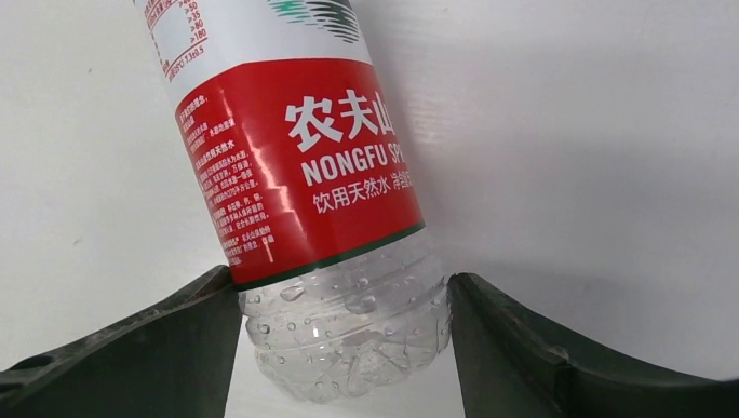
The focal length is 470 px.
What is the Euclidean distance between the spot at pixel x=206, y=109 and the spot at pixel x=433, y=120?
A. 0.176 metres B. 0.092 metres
B.
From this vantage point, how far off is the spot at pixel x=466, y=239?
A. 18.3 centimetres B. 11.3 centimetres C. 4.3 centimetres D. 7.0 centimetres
A.
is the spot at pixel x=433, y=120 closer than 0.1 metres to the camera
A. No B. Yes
A.
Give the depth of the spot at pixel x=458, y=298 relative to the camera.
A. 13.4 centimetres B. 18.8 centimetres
A.
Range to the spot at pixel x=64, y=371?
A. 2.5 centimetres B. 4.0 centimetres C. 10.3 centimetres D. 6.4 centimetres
D.
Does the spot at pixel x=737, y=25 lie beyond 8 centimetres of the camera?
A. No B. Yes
B.
